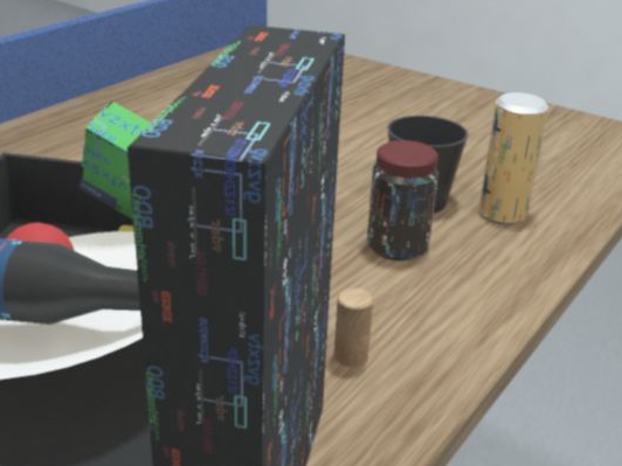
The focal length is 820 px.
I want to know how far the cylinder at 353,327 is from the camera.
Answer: ~65 centimetres.
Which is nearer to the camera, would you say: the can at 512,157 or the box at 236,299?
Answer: The box.
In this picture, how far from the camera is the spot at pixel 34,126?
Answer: ~108 centimetres.
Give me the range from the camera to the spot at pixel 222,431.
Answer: ~40 centimetres.
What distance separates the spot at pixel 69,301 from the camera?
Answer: ~58 centimetres.
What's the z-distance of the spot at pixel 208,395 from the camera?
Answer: ~39 centimetres.
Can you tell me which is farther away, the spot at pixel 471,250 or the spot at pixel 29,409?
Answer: The spot at pixel 471,250.
